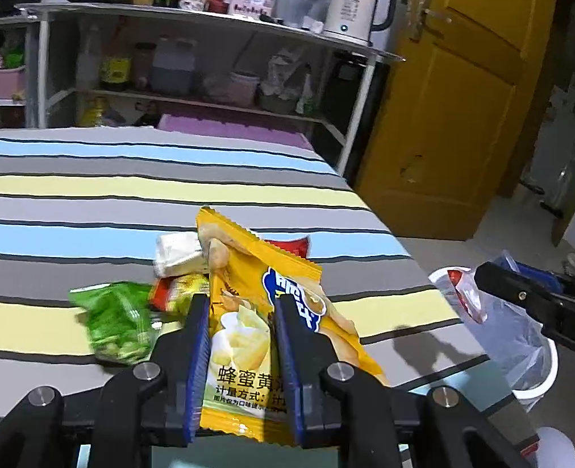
Input: Give the 3D distance separating the yellow chip bag seen at 250,339 and the striped tabletop seen at 23,214. In cm, please. Just the number.
Output: 30.5
Input: What is the distance between the camera and the yellow chip bag seen at 250,339 (cm)? Just the number.
Output: 10.9
Input: What is the distance between the camera and the striped tabletop seen at 23,214 (cm)? Just the number.
Output: 27.6
